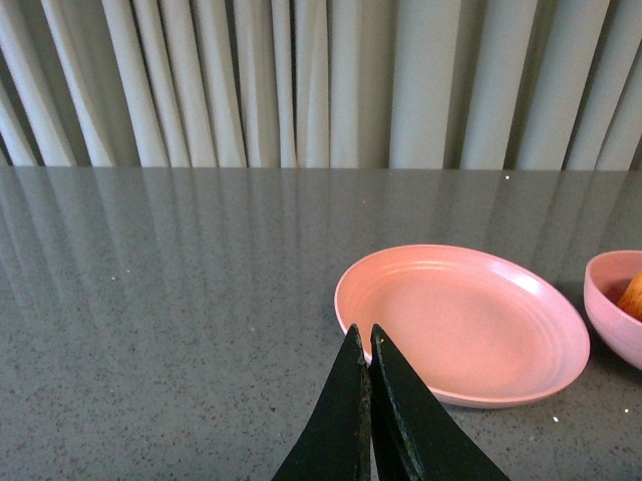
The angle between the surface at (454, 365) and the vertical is 89°.
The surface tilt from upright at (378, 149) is 2°.
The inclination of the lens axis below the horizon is 28°.
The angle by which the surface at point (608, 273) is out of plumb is 26°.
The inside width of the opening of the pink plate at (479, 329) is 18 cm.
